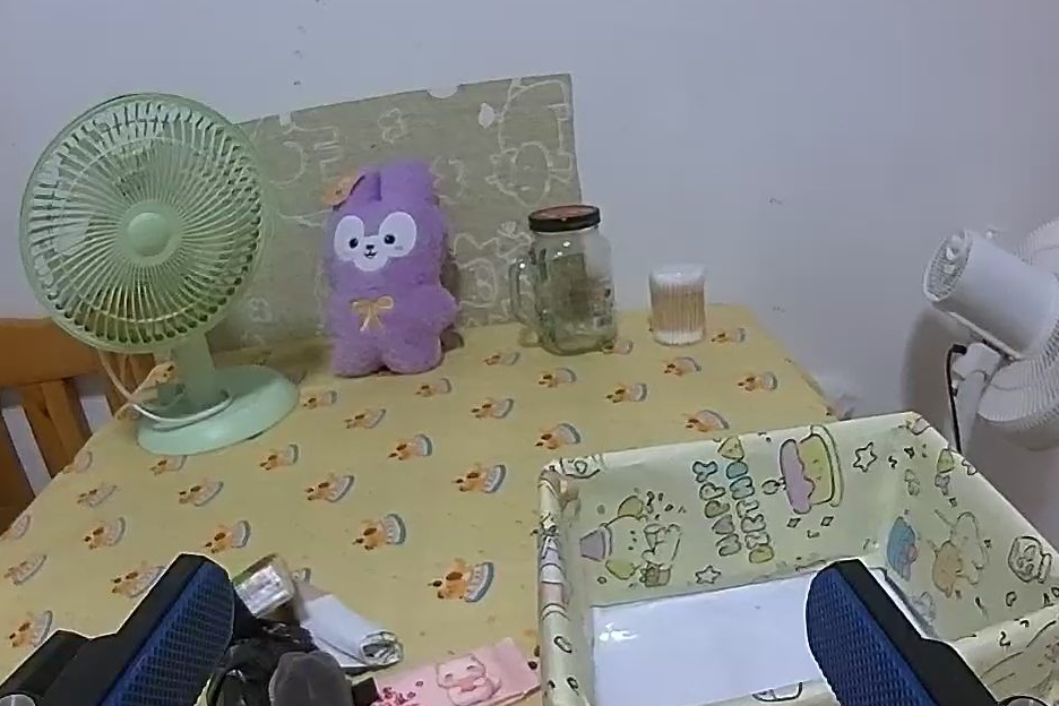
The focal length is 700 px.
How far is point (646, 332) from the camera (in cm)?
75.1
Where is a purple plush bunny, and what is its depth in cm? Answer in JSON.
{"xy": [387, 233], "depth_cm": 70.6}
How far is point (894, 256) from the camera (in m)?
0.815
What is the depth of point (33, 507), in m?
0.527
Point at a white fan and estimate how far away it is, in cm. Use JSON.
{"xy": [1053, 315], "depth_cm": 62.6}
